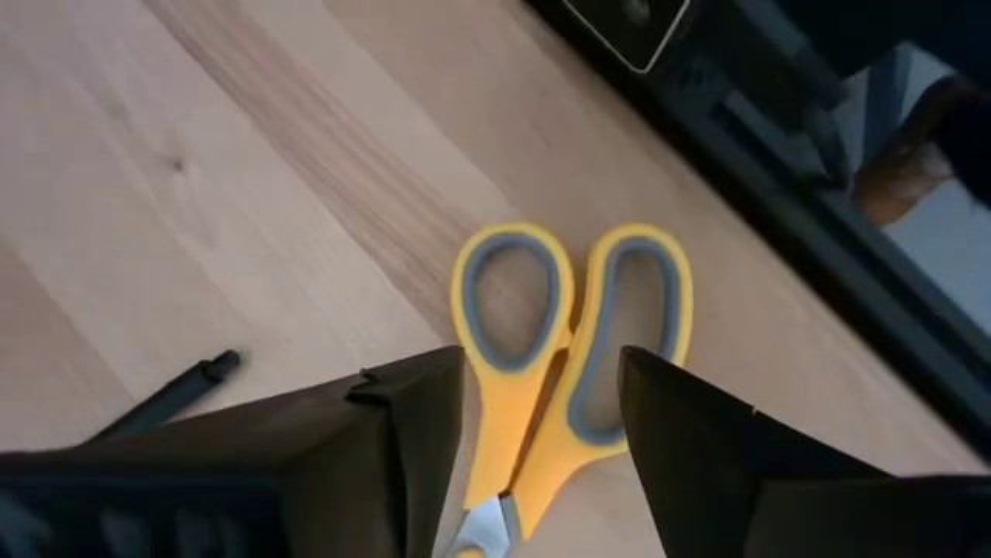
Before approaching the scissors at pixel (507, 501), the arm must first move 8 mm to the left and 62 mm down.
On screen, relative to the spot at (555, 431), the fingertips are higher.
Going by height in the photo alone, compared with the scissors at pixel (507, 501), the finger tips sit higher.
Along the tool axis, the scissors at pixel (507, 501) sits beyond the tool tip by 27 mm.
